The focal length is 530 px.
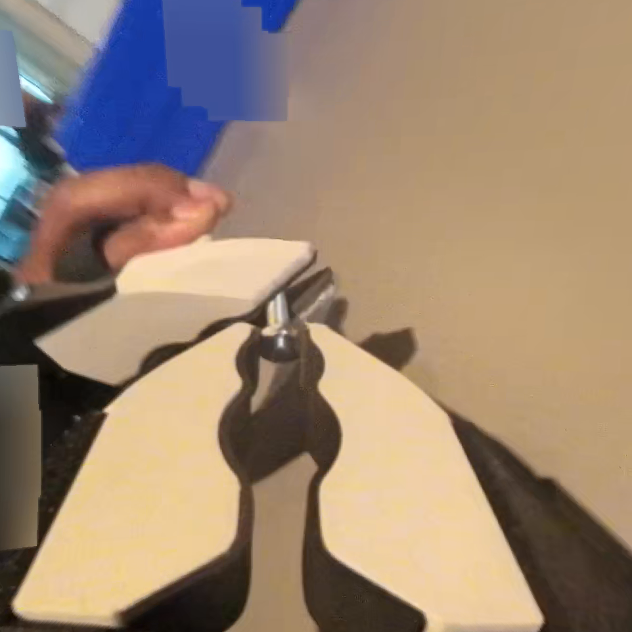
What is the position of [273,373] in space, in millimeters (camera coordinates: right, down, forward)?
(-14, 19, 163)

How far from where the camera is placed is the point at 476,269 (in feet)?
0.617

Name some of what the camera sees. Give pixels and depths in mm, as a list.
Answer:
- silver bolt shaft (274, 309): 144 mm
- beige table (602, 143): 176 mm

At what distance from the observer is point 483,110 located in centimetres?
22.4

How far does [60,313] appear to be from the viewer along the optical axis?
155 millimetres

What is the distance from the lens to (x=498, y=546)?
0.070 m

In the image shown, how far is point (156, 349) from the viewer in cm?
16.3

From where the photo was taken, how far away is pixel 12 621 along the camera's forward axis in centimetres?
5.6

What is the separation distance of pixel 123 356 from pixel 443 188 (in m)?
0.140

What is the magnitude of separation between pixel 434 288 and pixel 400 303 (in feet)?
0.050

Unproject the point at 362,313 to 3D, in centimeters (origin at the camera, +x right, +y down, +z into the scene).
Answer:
(1.9, 0.0, 22.3)

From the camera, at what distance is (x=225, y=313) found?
14.8 centimetres

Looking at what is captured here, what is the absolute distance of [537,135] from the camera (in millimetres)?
197
